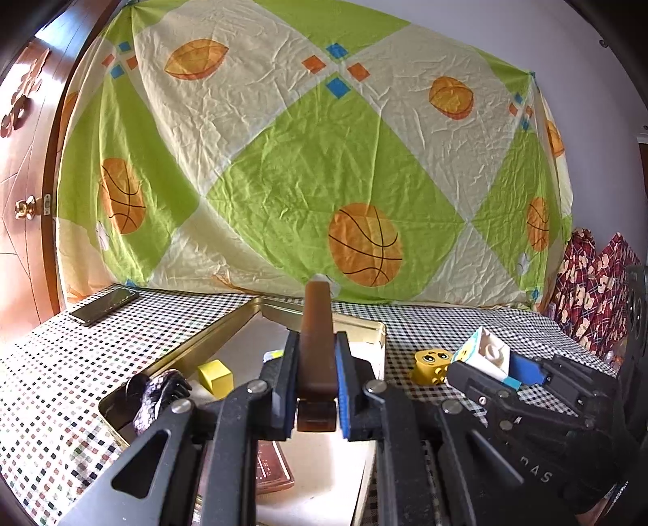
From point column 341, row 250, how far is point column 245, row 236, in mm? 180 mm
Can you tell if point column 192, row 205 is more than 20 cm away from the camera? yes
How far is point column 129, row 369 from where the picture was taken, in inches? 8.6 in
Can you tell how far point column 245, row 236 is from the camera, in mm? 443 mm
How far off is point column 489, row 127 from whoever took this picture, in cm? 40.9 cm
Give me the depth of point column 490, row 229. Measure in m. 0.474 m
